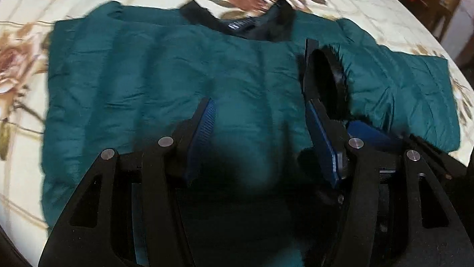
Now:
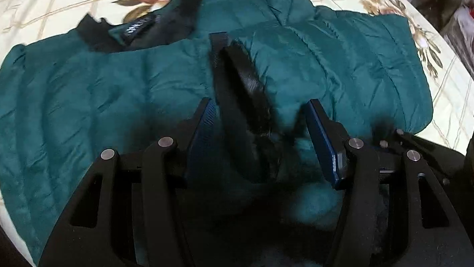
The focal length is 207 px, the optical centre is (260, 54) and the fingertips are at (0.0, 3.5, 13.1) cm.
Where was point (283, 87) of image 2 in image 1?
[359, 79]
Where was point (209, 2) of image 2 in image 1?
[299, 21]
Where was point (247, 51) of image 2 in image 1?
[336, 52]
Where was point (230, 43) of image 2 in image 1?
[322, 47]
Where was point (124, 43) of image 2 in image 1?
[232, 33]
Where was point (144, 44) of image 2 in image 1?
[251, 38]
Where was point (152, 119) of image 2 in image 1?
[266, 92]
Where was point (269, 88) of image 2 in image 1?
[350, 78]
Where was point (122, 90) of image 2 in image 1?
[241, 64]
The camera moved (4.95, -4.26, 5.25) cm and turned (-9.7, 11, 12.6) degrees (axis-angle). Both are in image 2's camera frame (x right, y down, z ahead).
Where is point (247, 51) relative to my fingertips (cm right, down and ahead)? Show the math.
Same point in image 1: (336, 52)
Lens distortion: too large to triangulate
Depth by eye ≈ 16.5 cm
Right of the camera = (x - centre x) · depth / focal length = (247 - 260) · 16.5 / 207 = -1.0 cm
Down from the camera = (y - centre y) · depth / focal length = (51 - 54) · 16.5 / 207 = -0.2 cm
Offset = (right, down, depth) - fingertips = (-1.0, -0.2, 16.5) - (0.0, 3.5, 13.1) = (-1.0, -3.7, 3.4) cm
If I closed now, would that point be between the fingertips? no
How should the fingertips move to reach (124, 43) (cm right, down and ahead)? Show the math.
Same point in image 1: (232, 33)
Lens distortion: too large to triangulate
Depth by eye ≈ 18.3 cm
Right of the camera ≈ -14.2 cm
Down from the camera ≈ -1.1 cm
Offset = (right, down, depth) - fingertips = (-14.2, -1.1, 18.3) - (0.0, 3.5, 13.1) = (-14.2, -4.6, 5.2) cm
If I closed now, would that point be between the fingertips? no
